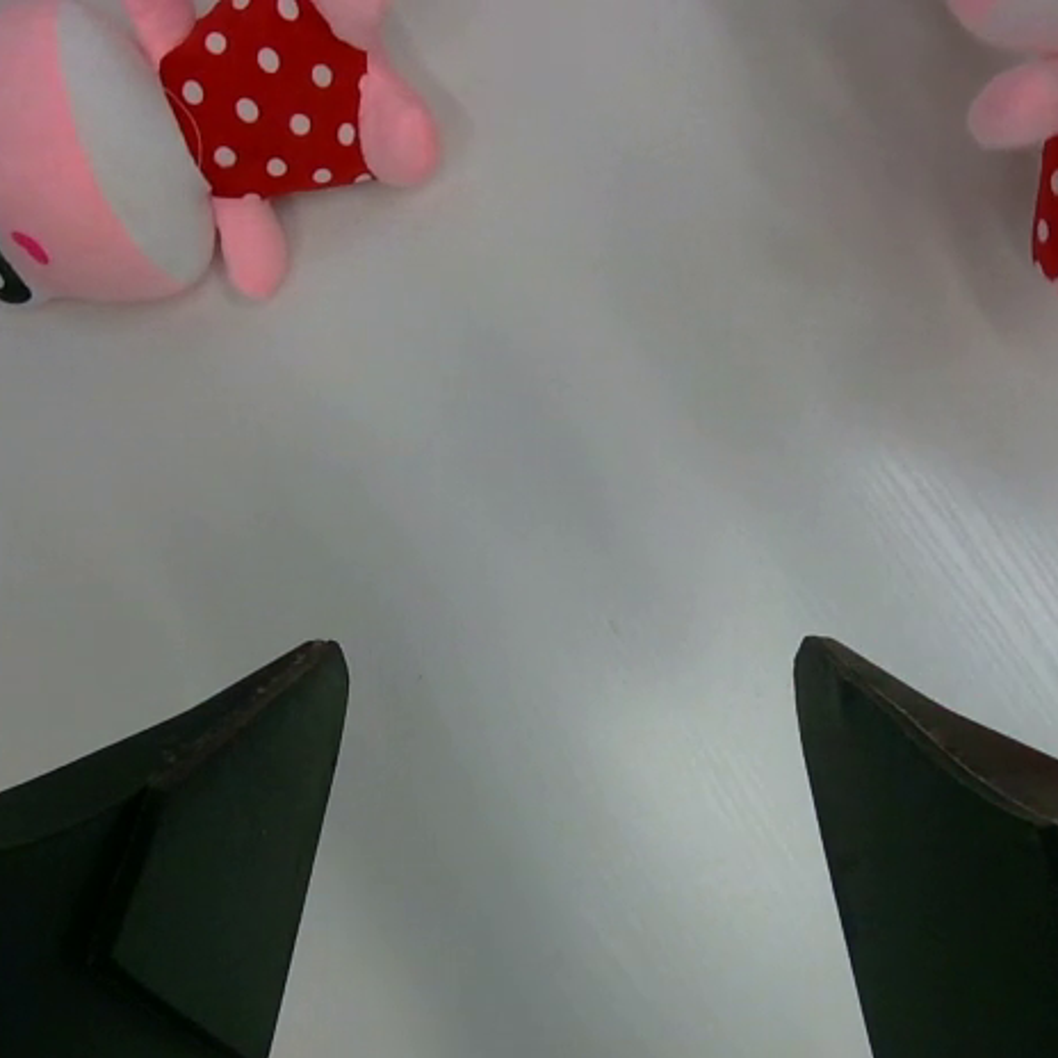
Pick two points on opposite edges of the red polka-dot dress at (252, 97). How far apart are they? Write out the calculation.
Physical size ≈ 6.9 cm
Opposite edges: (173, 101), (359, 94)
Apparent size = √((359 − 173)² + (101 − 94)²) = 186 px
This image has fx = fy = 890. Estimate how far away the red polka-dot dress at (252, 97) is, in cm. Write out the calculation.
Depth = focal length × physical size ÷ apparent size = 890 × 6.9 ÷ 186 = 33.0 cm
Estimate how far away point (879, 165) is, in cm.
38.3
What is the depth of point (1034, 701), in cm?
37.5
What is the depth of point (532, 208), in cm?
38.8
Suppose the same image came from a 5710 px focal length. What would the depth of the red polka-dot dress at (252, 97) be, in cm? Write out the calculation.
Depth = focal length × physical size ÷ apparent size = 5710 × 6.9 ÷ 186 = 211.8 cm
